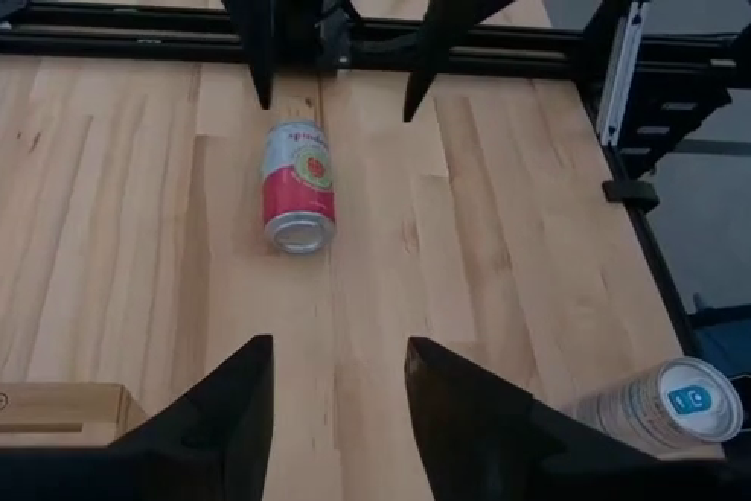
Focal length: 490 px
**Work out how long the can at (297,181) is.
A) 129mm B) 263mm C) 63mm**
A

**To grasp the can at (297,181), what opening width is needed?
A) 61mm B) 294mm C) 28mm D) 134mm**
A

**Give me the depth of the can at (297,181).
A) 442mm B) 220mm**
A

